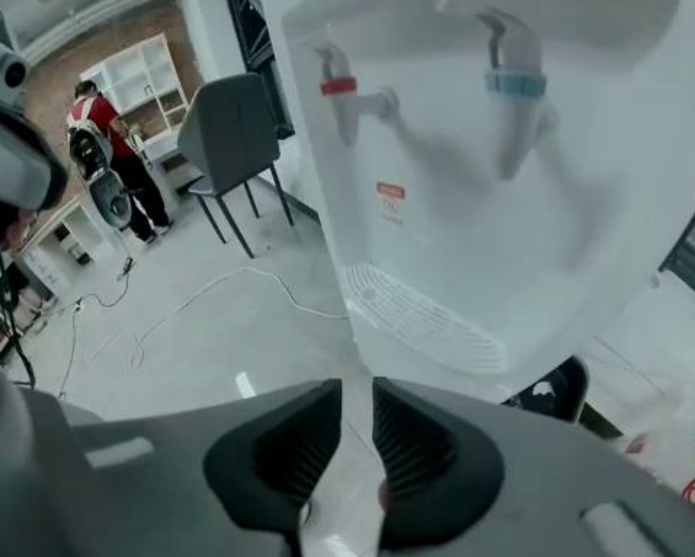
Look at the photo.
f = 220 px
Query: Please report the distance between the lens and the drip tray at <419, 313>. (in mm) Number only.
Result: 246
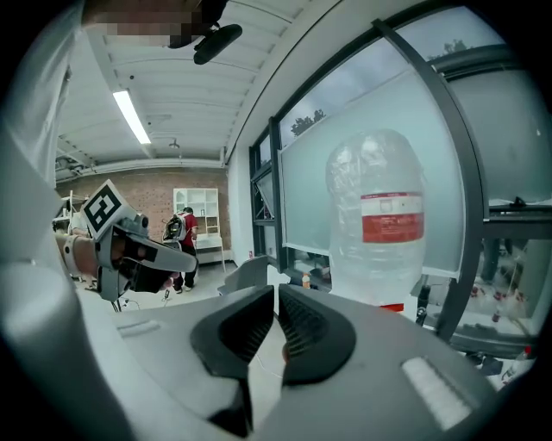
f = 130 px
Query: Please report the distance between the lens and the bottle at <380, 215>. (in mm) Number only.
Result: 227
